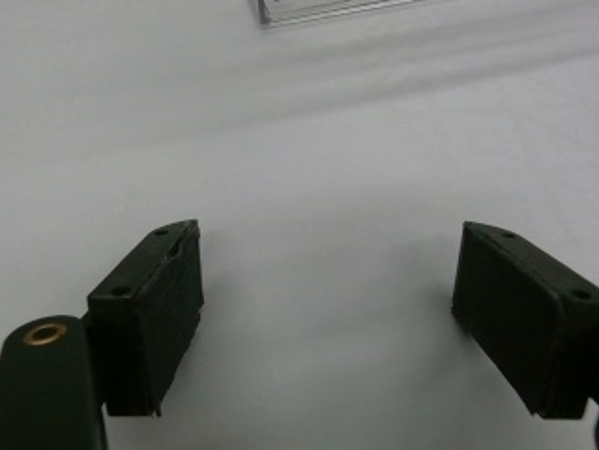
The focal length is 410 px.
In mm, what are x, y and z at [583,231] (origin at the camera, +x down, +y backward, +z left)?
(2, -128, -88)

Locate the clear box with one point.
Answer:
[315,8]

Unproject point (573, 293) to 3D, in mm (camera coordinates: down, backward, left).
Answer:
(11, -67, -45)

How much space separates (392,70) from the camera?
0.512 ft

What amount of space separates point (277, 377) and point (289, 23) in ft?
0.456

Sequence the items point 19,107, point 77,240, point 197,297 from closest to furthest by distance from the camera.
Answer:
point 197,297, point 77,240, point 19,107

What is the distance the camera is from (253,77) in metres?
0.154

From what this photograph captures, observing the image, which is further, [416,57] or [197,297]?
[416,57]

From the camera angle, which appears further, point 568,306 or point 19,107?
point 19,107

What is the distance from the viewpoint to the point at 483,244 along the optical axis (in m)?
0.087

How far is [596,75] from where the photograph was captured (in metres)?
0.155

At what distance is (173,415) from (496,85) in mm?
155

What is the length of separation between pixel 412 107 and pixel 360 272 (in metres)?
0.067

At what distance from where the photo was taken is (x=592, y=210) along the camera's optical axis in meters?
0.131

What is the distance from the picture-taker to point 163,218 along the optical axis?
0.127 meters

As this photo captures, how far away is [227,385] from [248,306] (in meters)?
0.022

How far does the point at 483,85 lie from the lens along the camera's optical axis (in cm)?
15.3

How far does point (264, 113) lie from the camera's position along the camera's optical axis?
14.7 centimetres
